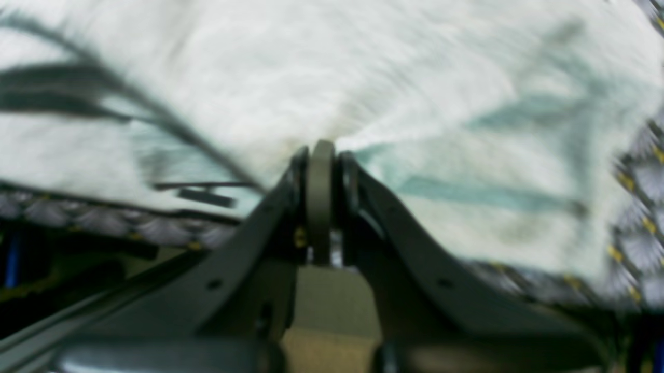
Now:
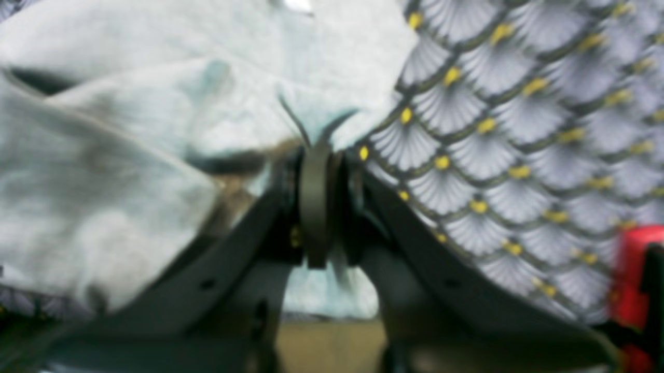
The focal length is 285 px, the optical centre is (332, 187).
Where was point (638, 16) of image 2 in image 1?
out of view
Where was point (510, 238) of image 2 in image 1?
out of view
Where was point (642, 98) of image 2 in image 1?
out of view
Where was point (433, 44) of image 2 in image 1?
out of view
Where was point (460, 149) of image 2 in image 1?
out of view
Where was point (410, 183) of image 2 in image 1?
[634, 172]
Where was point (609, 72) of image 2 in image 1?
out of view
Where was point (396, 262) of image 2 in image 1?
on the gripper
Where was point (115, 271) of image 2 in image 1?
hidden
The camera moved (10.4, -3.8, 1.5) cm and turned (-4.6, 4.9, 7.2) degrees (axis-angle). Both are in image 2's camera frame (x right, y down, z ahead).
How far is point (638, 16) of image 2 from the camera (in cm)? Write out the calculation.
In image 1: out of view, so can't triangulate
Depth by eye ≈ 12.8 cm
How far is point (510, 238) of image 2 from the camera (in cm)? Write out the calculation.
In image 1: out of view, so can't triangulate
Depth by eye ≈ 15.0 cm
